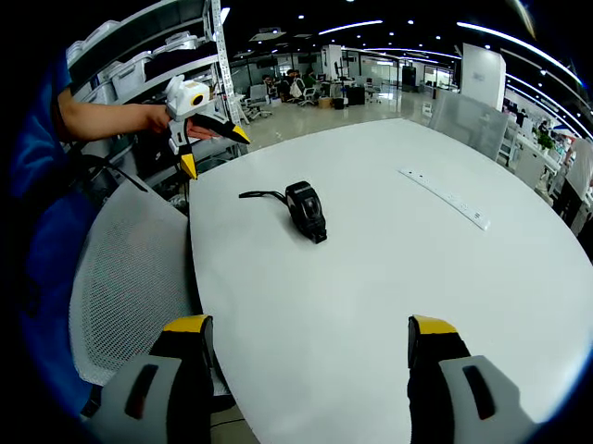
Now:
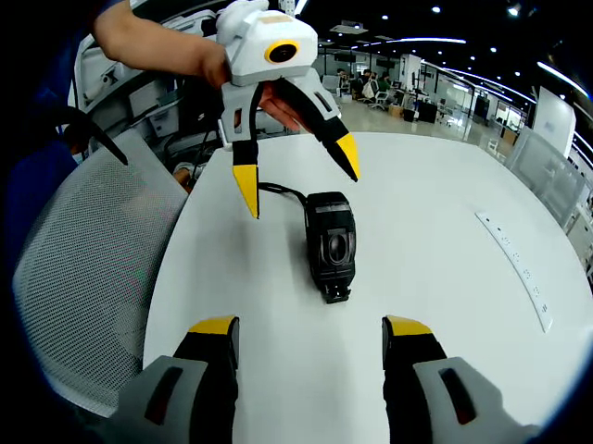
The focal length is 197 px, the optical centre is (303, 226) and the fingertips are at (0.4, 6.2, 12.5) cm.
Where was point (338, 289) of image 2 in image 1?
[319, 233]
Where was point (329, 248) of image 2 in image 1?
[308, 208]
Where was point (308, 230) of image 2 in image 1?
[290, 209]
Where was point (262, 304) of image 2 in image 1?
[277, 255]
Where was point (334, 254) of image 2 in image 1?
[311, 210]
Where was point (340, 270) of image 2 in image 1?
[316, 221]
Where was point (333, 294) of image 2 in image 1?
[317, 237]
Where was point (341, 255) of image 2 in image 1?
[315, 210]
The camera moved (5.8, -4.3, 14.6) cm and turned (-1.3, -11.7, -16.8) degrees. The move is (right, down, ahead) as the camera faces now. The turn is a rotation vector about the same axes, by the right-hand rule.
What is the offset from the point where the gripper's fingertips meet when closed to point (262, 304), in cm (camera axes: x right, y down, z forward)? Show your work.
Match in image 1: (277, 255)
Lens distortion: too large to triangulate
Estimated depth ≈ 19.6 cm
Right of the camera ≈ -4.3 cm
Down from the camera ≈ 8.4 cm
Offset = (right, down, depth) - fingertips = (-4.3, 8.4, 19.6) - (0.4, 6.2, 12.5) = (-4.7, 2.2, 7.1) cm
Between the fingers? no
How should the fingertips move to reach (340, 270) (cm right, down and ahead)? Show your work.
Match in image 1: (316, 221)
Lens distortion: small
Corrected for the turn = (316, 221) rotated by (1.3, 11.7, 16.8) degrees = (359, 226)
Shift in y = 226 - 270 = -44 px
Pixels from centre = 226 - 226 = 0 px
Depth = (focal length * move down - pixels from centre * move ahead) / shift = (197 * (-4.3) - 0 * 14.6) / (-44) = (-847.1 - 0) / (-44) = -847.1 / (-44) = 19.3 cm
Right of the camera = (x - centre x) * depth / focal length = (340 - 303) * 19.3 / 197 = 3.6 cm
Down from the camera = (y - centre y) * depth / focal length = (270 - 226) * 19.3 / 197 = 4.3 cm
Offset = (right, down, depth) - fingertips = (3.6, 4.3, 19.3) - (0.4, 6.2, 12.5) = (3.2, -1.9, 6.8) cm
Between the fingers? no
